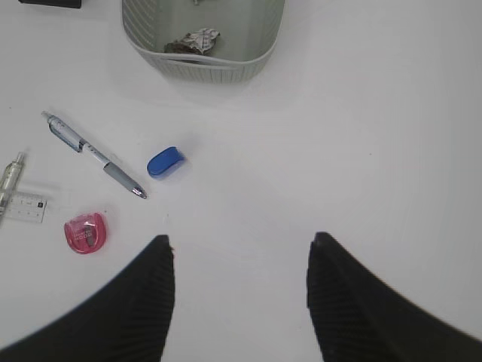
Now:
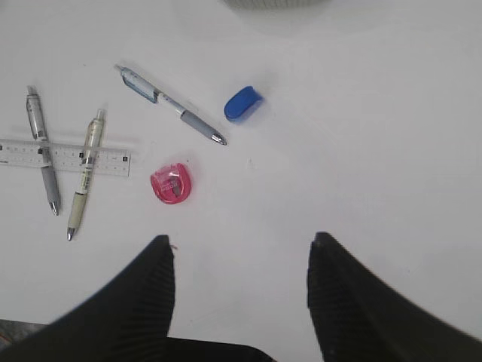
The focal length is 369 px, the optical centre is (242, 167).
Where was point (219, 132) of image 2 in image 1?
[140, 186]
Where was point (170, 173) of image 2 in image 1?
[86, 223]
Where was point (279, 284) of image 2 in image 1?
[184, 339]
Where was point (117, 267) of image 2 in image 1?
[16, 318]
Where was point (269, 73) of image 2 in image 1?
[193, 137]
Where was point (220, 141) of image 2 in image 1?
[140, 194]
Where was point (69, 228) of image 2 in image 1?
out of view
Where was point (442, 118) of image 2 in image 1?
[335, 190]
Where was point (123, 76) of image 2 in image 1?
[50, 123]
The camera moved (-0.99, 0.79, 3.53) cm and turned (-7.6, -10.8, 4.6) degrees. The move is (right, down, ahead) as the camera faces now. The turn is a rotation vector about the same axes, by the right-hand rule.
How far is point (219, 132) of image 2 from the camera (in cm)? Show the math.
In image 1: (140, 186)
Lens distortion: small
With the camera's turn undone = (140, 186) rotated by (7.6, 10.8, -4.6) degrees = (212, 142)
Parallax in y = 142 - 132 = 10 px
Pixels from centre = 142 - 167 = -25 px
Depth = (focal length × move down - pixels from centre × move ahead) / parallax = (369 × 0.79 - (-25) × 3.53) / 10 = (291.51 - (-88.25)) / 10 = 379.76 / 10 = 38.0 cm
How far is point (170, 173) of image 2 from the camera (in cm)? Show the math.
In image 1: (86, 223)
Lens distortion: small
With the camera's turn undone = (86, 223) rotated by (7.6, 10.8, -4.6) degrees = (167, 181)
Parallax in y = 181 - 173 = 8 px, too small to triangulate
Estimated depth ≈ 38.6 cm
